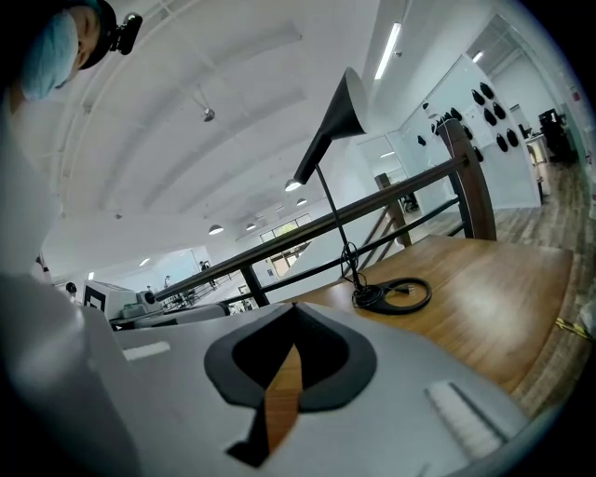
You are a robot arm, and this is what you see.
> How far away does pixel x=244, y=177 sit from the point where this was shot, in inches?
Around 189.0 in
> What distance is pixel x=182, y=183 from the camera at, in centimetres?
Around 351.3 cm
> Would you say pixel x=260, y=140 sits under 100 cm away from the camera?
No
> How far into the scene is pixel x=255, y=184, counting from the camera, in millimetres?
Around 5476 mm
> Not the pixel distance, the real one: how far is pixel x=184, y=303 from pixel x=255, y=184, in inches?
Around 239.2 in
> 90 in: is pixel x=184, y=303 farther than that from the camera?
Yes
